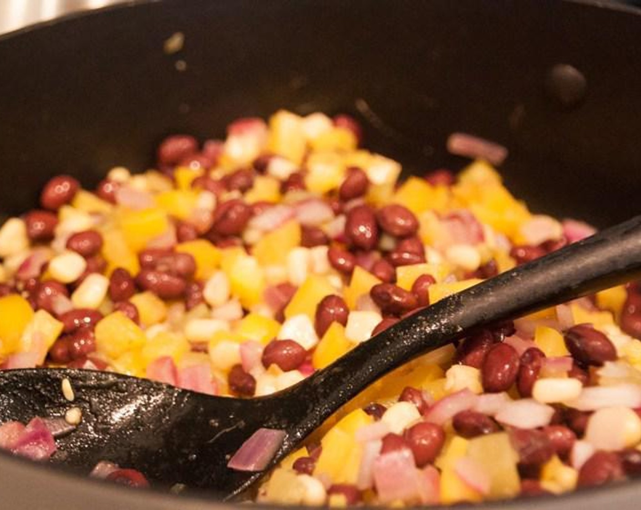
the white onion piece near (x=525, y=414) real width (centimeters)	0.7
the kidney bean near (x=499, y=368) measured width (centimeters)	0.8
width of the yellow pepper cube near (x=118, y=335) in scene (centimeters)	1.2
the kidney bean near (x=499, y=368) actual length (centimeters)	1.2
